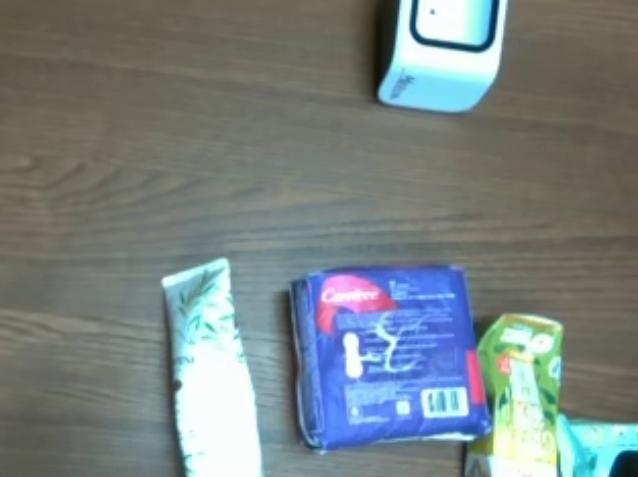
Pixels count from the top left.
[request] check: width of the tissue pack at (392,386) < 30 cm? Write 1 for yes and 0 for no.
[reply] 1
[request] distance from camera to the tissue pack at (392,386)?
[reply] 45.7 cm
